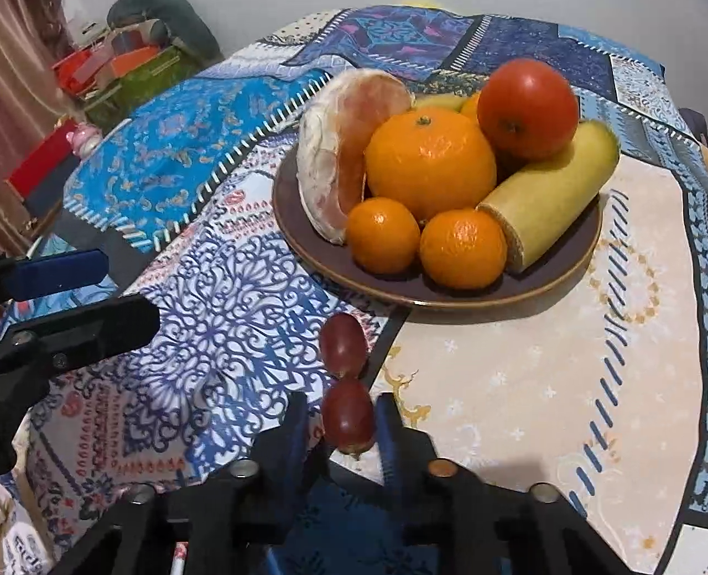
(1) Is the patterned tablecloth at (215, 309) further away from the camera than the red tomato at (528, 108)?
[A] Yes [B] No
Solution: A
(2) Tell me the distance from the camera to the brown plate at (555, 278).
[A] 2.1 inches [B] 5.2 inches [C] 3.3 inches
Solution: B
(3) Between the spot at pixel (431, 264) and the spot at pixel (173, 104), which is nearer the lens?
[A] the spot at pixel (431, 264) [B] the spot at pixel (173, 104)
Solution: A
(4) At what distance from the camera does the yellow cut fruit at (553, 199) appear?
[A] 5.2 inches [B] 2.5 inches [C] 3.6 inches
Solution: A
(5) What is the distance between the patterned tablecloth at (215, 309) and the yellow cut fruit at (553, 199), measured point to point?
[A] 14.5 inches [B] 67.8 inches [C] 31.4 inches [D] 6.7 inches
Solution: D
